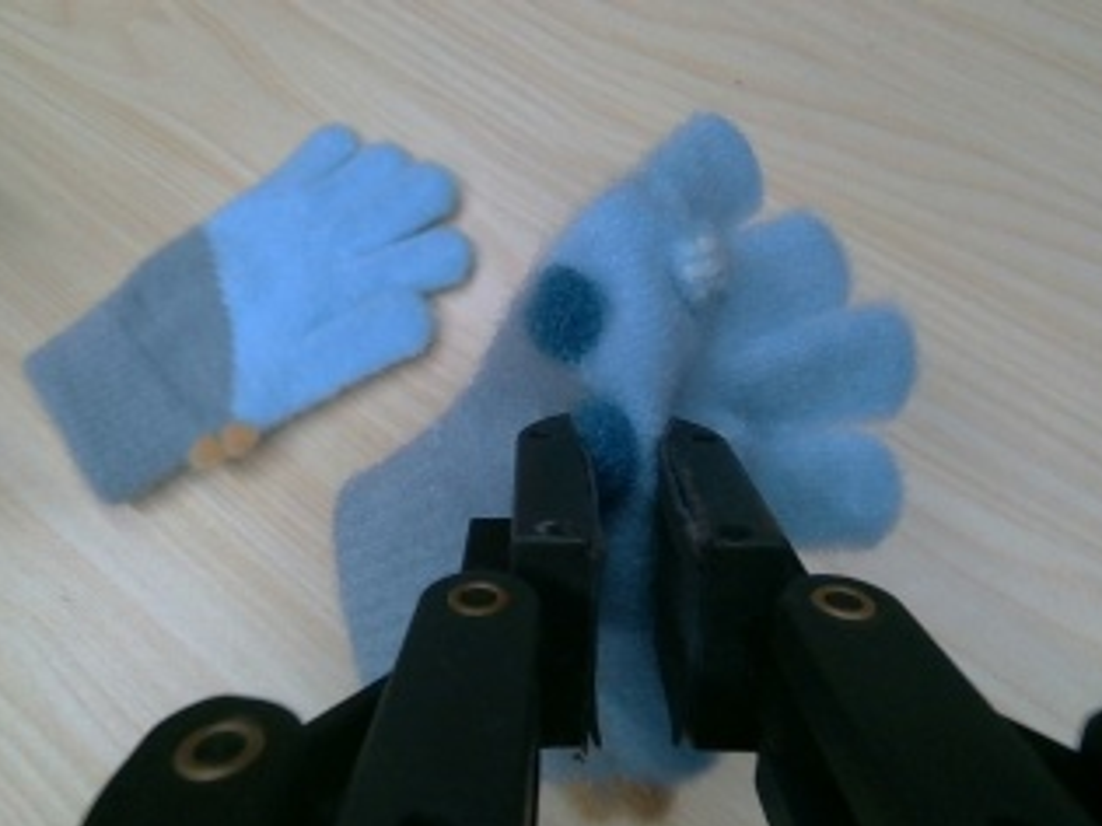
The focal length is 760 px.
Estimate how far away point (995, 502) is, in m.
0.206
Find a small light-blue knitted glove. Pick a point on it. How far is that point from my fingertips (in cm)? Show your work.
Where the fingertips would meet: pixel (597, 464), depth ≈ 11.2 cm
Small light-blue knitted glove: pixel (274, 306), depth ≈ 22.5 cm
Forward = object depth - fingertip depth = 22.5 - 11.2 = 11.3 cm
Right of the fingertips ≈ -8.7 cm
Down from the fingertips ≈ -4.0 cm
Total distance = sqrt(forward^2 + right^2 + down^2) = sqrt(11.3^2 + (-8.7)^2 + (-4.0)^2) = 14.8 cm
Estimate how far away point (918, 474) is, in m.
0.210
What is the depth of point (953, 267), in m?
0.228
